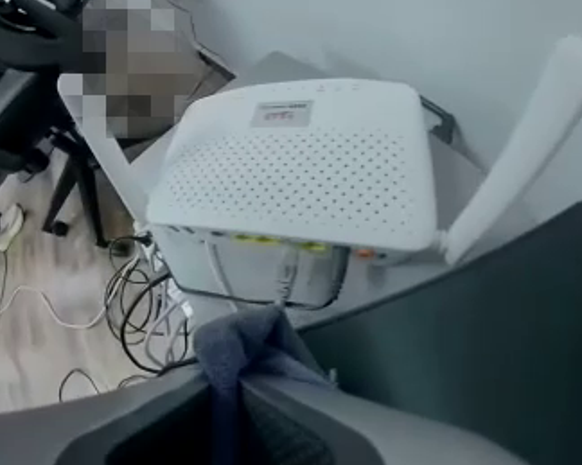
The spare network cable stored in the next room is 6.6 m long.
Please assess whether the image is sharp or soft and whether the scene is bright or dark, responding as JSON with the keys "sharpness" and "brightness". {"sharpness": "soft", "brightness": "bright"}
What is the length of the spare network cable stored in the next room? The spare network cable is 6.6 m long.
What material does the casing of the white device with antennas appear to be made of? The casing appears to be made of plastic.
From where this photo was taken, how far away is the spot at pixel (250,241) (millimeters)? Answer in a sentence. The spot at pixel (250,241) lies at roughly 166 mm from the camera.
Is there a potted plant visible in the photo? No, there is not.
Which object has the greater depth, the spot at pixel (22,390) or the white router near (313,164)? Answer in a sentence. Of the spot at pixel (22,390) and the white router near (313,164), the one with the larger depth is the spot at pixel (22,390).
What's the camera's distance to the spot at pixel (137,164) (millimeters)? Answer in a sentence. In camera coordinates, the spot at pixel (137,164) has a depth of 247 mm.
